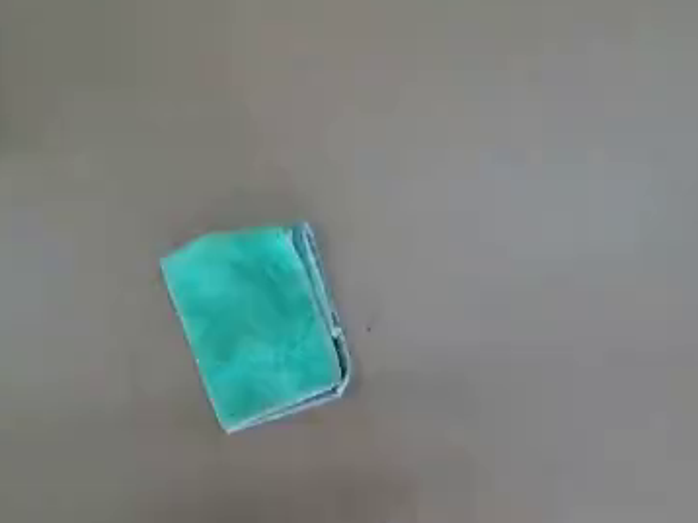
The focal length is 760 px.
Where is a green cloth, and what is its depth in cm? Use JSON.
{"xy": [250, 297], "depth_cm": 58.1}
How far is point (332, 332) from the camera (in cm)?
59.4
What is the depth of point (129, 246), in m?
0.599
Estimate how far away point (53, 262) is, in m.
0.603
